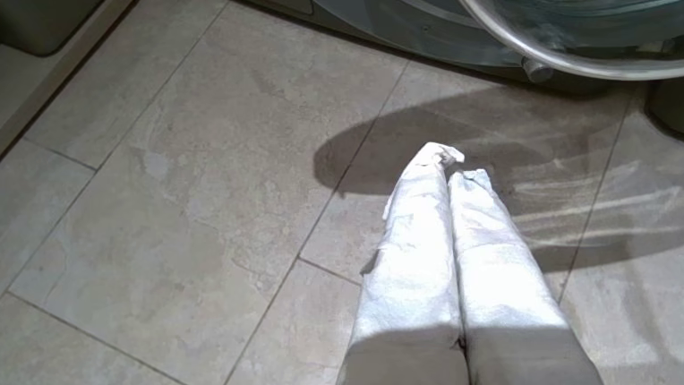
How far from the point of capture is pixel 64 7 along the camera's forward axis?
3.050 feet

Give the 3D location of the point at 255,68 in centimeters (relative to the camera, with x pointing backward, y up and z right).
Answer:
(-96.1, 19.9, -13.7)

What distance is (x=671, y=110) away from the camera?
2.557 feet

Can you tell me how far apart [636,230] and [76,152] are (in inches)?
32.32

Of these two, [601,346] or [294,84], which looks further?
[294,84]

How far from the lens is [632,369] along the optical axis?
0.67 meters

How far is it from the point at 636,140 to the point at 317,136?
1.541 feet

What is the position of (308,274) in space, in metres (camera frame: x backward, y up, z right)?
(-0.781, -0.110, -0.044)

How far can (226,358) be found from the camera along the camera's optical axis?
0.74 m

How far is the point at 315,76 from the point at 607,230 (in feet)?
1.63

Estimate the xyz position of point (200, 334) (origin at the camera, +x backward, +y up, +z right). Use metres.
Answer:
(-0.760, -0.183, -0.181)

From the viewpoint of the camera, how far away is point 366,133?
0.88 m

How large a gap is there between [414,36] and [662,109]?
50.2 centimetres

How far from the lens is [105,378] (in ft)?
2.46

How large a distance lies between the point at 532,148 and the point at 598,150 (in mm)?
95

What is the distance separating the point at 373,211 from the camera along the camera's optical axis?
0.82 meters

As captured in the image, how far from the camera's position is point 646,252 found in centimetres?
73.8

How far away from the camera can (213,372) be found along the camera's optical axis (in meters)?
0.73

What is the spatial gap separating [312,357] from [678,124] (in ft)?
1.95
